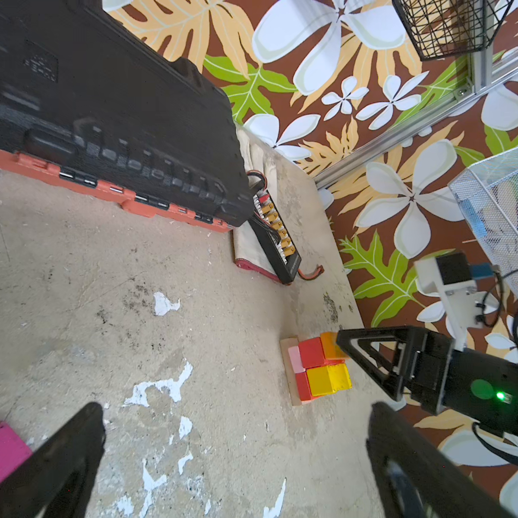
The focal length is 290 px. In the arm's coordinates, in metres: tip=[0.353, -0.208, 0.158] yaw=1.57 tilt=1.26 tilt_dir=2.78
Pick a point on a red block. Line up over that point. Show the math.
Red block: pixel (311, 353)
Where the gripper would land: (54, 454)
Error right in the picture ≈ 0.240 m
Error up in the picture ≈ 0.103 m
Picture right, in the arm's axes = (cos(yaw), sin(yaw)) = (cos(1.57), sin(1.57)) = (0.001, 1.000)
Picture up, in the arm's axes = (-sin(yaw), cos(yaw)) = (-1.000, 0.001)
Move = error right · picture right + error up · picture up = 0.240 · (0.001, 1.000) + 0.103 · (-1.000, 0.001) = (-0.103, 0.240) m
Target = tip + move = (0.353, -0.208) + (-0.103, 0.240) = (0.250, 0.032) m
Distance to move = √((-0.103)² + 0.240²) = 0.261 m
Already lined up (within 0.02 m)? 0.261 ≥ 0.02, so no
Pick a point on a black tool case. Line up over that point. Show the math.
Black tool case: pixel (67, 101)
Where the gripper would land: (54, 454)
Error right in the picture ≈ -0.079 m, ignoring height (the point only appears right of the landing spot because of the viewpoint)
Error up in the picture ≈ 0.183 m
Picture right, in the arm's axes = (cos(yaw), sin(yaw)) = (cos(1.57), sin(1.57)) = (0.001, 1.000)
Picture up, in the arm's axes = (-sin(yaw), cos(yaw)) = (-1.000, 0.001)
Move = error right · picture right + error up · picture up = -0.079 · (0.001, 1.000) + 0.183 · (-1.000, 0.001) = (-0.183, -0.079) m
Target = tip + move = (0.353, -0.208) + (-0.183, -0.079) = (0.170, -0.287) m
Distance to move = √((-0.183)² + (-0.079)²) = 0.199 m
Already lined up (within 0.02 m)? 0.199 ≥ 0.02, so no
